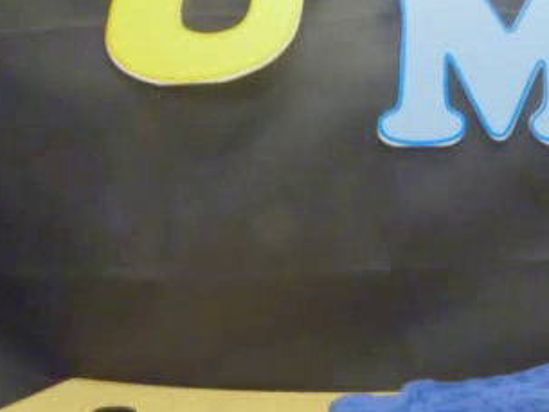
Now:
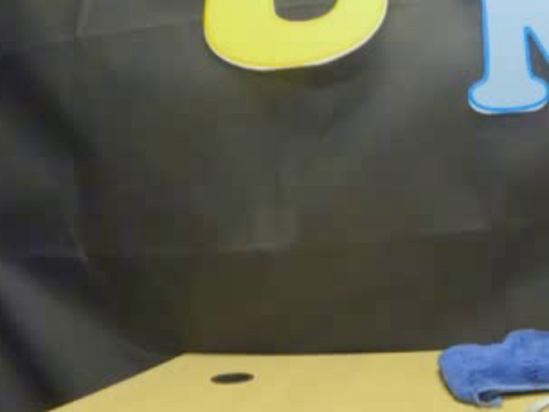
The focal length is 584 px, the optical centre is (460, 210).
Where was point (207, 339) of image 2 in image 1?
[92, 367]
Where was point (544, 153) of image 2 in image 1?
[454, 192]
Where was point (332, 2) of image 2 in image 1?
[242, 14]
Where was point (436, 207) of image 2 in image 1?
[333, 244]
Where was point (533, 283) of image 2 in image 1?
[434, 331]
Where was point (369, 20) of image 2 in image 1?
[280, 36]
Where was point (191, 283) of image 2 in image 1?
[77, 308]
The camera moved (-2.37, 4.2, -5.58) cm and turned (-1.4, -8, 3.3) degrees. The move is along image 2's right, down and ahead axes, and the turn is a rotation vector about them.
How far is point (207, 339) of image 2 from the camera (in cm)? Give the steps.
Same point in image 1: (92, 367)
Lens distortion: too large to triangulate
Estimated depth ≈ 83.3 cm
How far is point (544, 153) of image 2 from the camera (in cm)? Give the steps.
Same point in image 1: (454, 192)
Lens distortion: too large to triangulate
Estimated depth ≈ 82.7 cm
